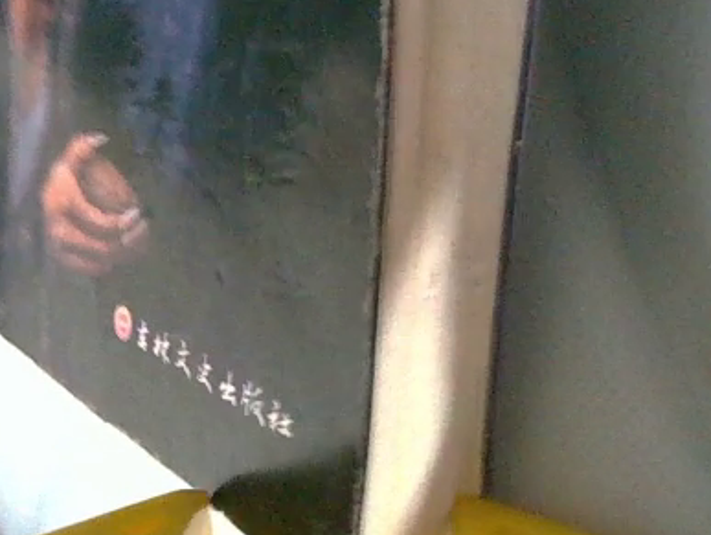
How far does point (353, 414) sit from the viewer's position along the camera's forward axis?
71 mm

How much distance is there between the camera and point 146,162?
0.302 feet

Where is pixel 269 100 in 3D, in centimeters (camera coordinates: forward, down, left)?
(7.5, -1.7, 0.9)

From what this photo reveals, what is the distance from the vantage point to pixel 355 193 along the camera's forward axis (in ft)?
0.222

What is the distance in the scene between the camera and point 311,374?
0.075 metres

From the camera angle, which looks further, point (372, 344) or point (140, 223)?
point (140, 223)

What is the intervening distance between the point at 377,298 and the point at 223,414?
1.18 inches

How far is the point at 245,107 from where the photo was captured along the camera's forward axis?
0.077 meters

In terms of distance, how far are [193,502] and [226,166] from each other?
0.040 m

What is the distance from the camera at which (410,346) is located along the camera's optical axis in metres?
0.073

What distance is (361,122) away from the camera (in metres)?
0.066

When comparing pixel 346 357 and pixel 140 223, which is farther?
pixel 140 223

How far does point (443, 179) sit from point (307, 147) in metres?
0.014

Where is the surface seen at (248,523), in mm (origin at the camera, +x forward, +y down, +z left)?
(86, 30, 13)

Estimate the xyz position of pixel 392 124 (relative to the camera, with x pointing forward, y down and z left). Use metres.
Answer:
(0.066, -0.013, -0.003)

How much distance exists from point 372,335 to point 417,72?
25mm

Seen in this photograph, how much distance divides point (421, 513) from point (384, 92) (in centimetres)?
4.6

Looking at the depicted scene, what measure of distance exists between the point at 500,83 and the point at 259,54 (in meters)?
0.025

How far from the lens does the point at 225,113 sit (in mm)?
80

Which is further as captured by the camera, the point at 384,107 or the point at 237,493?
the point at 237,493

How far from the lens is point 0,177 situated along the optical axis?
13.3 cm
